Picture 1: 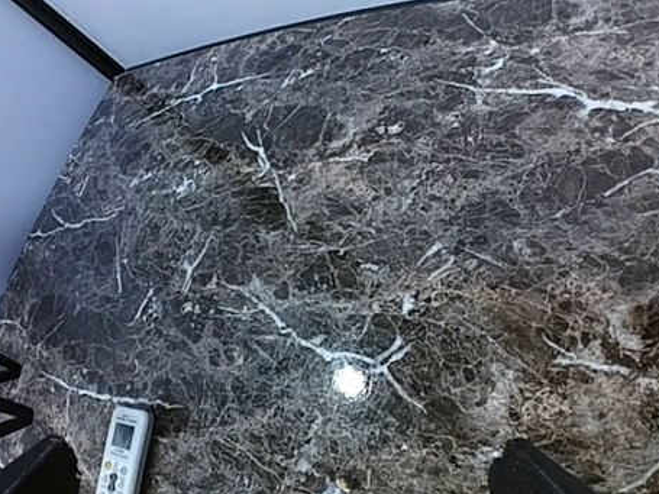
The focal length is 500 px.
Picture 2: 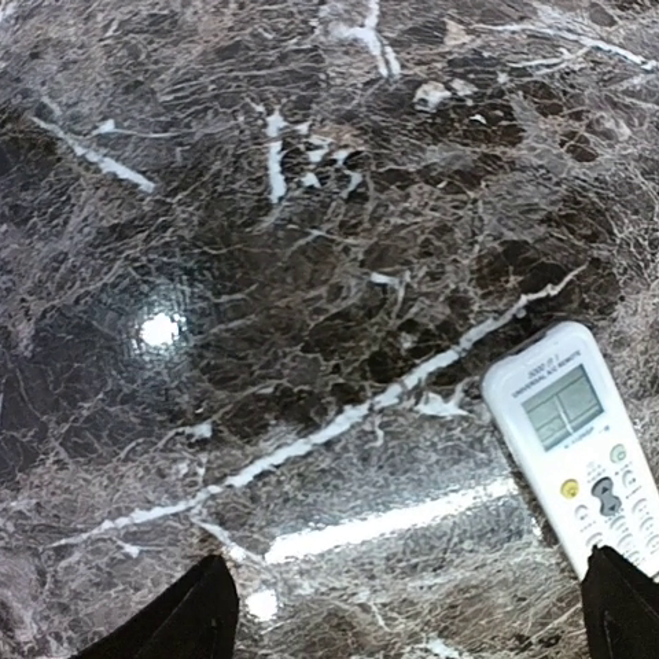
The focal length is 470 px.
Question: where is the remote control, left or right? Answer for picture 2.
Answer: right

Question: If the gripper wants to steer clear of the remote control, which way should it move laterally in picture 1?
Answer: right

